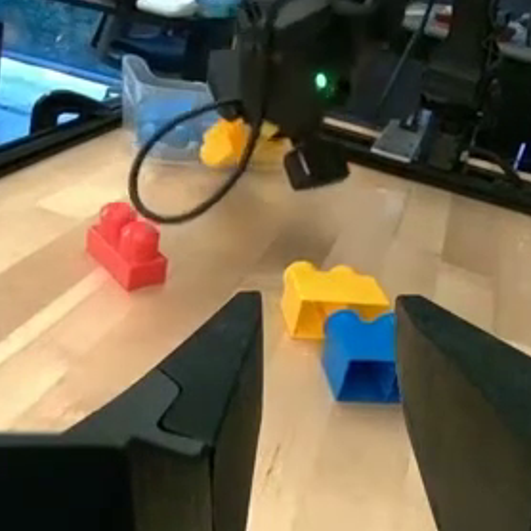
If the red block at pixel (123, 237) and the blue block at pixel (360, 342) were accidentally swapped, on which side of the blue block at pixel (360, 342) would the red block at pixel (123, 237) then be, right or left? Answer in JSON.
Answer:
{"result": "right"}
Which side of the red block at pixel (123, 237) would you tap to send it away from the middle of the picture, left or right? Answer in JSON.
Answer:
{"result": "right"}
